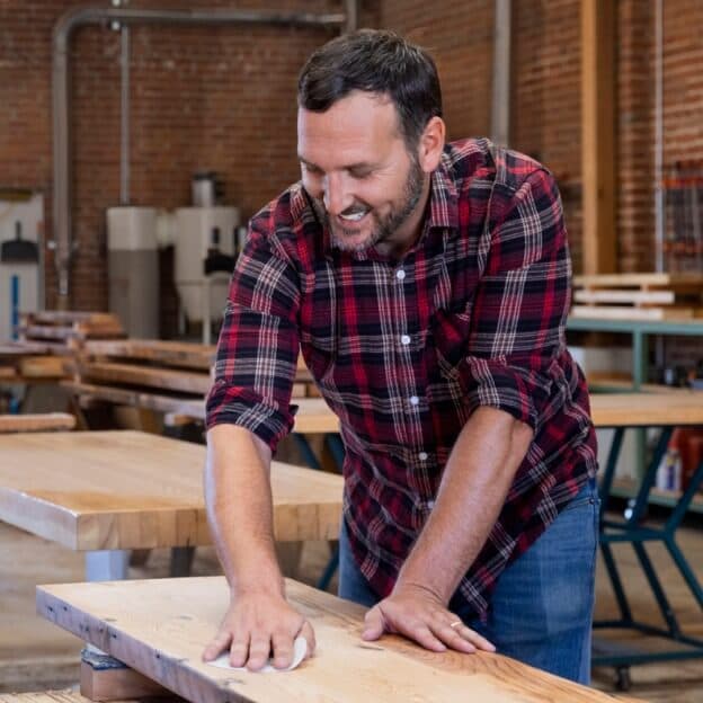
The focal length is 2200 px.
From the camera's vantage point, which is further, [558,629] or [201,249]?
[201,249]

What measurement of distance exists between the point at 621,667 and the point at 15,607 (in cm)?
280

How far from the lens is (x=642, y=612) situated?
8.83 metres

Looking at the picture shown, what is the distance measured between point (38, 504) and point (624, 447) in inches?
329

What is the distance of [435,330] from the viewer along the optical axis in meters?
3.13

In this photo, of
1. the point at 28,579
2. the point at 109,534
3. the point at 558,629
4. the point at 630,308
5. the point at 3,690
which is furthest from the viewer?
the point at 630,308

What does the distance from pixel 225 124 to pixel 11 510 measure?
44.1 feet

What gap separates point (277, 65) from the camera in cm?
1808

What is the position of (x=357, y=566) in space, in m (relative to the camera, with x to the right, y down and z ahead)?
(0.01, 0.34, 3.50)

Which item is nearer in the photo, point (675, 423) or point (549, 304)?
point (549, 304)

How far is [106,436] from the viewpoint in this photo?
6.54 m

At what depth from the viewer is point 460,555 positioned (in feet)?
9.63

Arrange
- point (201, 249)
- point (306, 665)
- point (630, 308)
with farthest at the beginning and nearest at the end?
point (201, 249) → point (630, 308) → point (306, 665)

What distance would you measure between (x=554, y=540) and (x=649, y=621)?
5459 millimetres

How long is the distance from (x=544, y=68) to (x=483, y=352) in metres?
11.6

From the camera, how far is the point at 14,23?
17.3m

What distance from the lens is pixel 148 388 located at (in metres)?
11.3

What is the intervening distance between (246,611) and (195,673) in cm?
21

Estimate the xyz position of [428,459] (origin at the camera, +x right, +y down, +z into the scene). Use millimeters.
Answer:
(113, 158, 3230)

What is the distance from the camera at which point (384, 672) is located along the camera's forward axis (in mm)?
2639

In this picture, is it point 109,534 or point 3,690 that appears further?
point 3,690

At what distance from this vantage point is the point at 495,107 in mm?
14913

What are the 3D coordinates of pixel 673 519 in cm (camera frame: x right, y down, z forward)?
(115, 60, 788)
